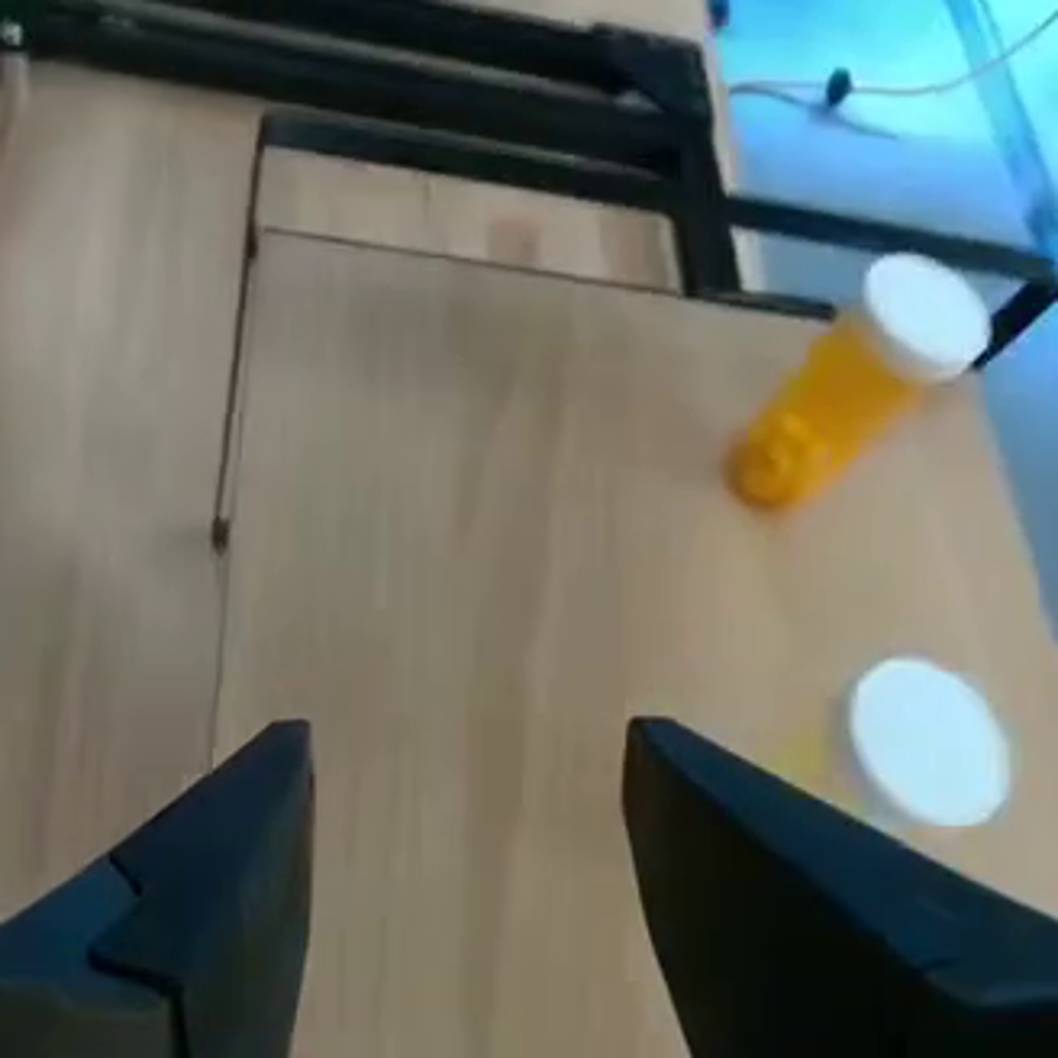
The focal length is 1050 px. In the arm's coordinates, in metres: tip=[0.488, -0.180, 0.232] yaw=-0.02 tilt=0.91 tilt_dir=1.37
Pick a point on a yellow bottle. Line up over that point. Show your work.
Yellow bottle: pixel (908, 337)
Where the gripper would land: (334, 938)
Error right in the picture ≈ 0.096 m
Error up in the picture ≈ 0.103 m
Picture right, in the arm's axes = (cos(yaw), sin(yaw)) = (cos(-0.02), sin(-0.02)) = (1.000, -0.020)
Picture up, in the arm's axes = (-sin(yaw), cos(yaw)) = (0.020, 1.000)
Move = error right × picture right + error up × picture up = 0.096 × (1.000, -0.020) + 0.103 × (0.020, 1.000) = (0.098, 0.101) m
Goal = tip + move = (0.488, -0.180) + (0.098, 0.101) = (0.586, -0.079) m
Distance to move = √(0.098² + 0.101²) = 0.141 m
Lined up already (within 0.02 m)? 0.141 ≥ 0.02, so no
